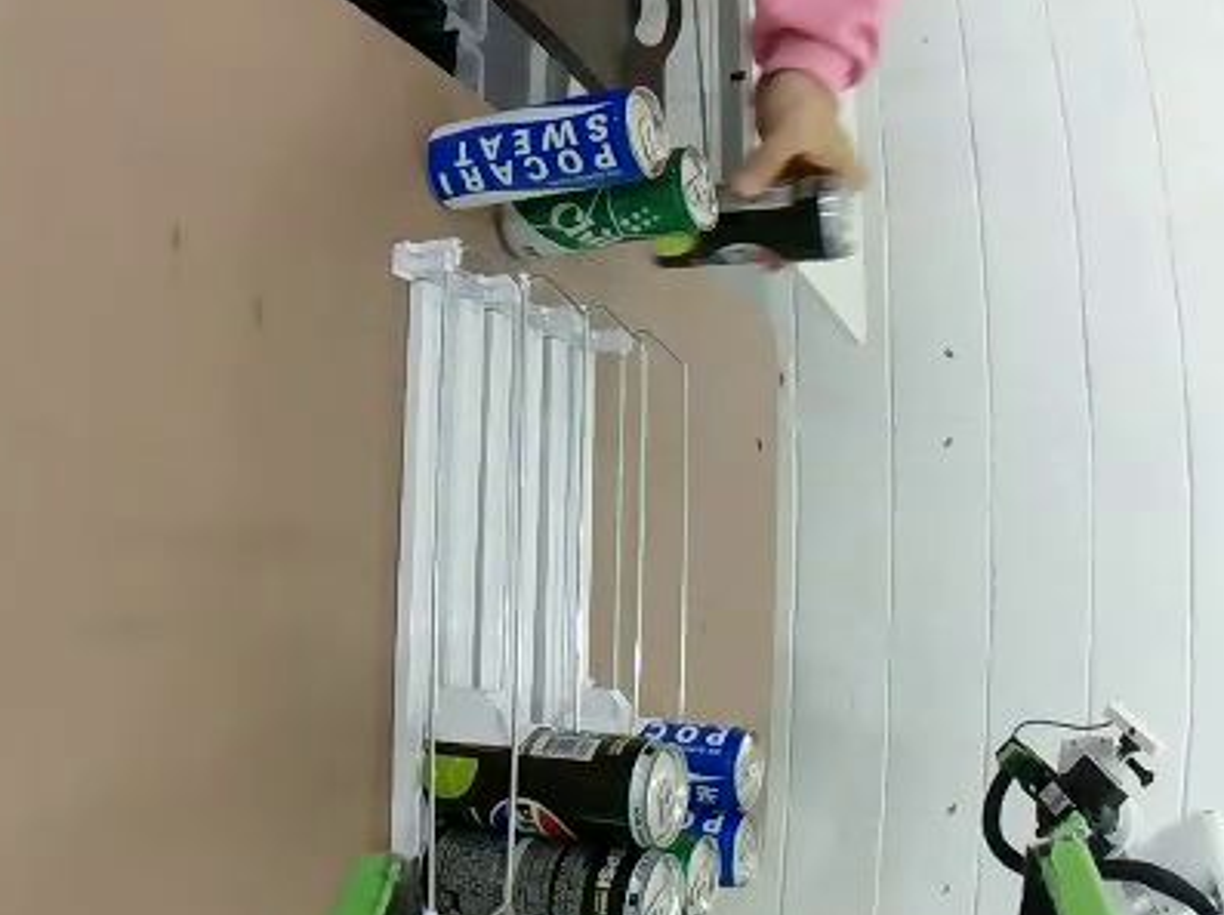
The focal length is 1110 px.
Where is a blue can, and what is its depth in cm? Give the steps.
Position in the image: (726, 756)
Edge pixels: (702, 725), (702, 811)
Span in pixels = 811 - 725 = 86 px
Real span ≈ 5.5 cm
Depth = focal length · real span / span in pixels = 1110 · 5.5 / 86 = 71.0 cm
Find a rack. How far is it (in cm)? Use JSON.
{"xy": [519, 365], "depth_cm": 70.4}
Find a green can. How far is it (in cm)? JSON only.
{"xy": [676, 201], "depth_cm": 62.8}
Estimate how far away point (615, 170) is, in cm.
57.8
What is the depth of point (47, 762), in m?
0.398
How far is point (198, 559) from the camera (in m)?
0.473
